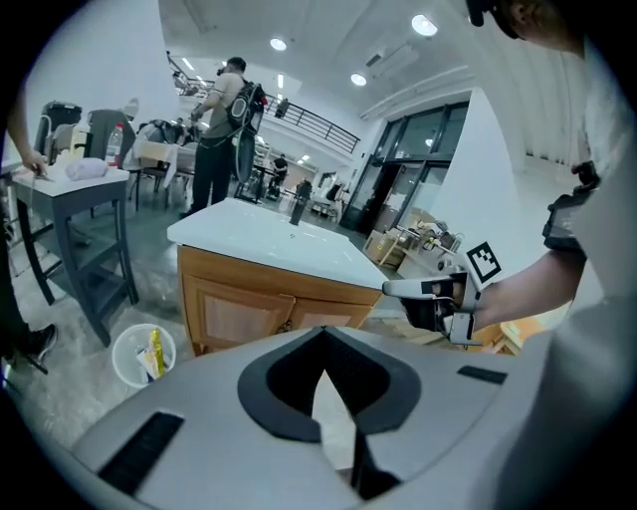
> Which is closest to the camera between the spot at (280, 262) and the small dark handle near (286, 326)? Format: JSON
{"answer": "spot at (280, 262)"}
> Could you tell me how far apart the spot at (314, 278) and the small dark handle near (286, 326) really are? I need it in cm. Format: JSON
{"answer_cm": 18.8}
> Is the spot at (185, 296) further away from the camera than the spot at (341, 115)? Format: JSON
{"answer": false}
> How far is the spot at (381, 323) from me, looking through this camera? I need it in cm. Format: JSON
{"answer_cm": 112.8}
> Let me know the depth of the spot at (445, 202). I need it in cm. Format: JSON
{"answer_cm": 200.5}
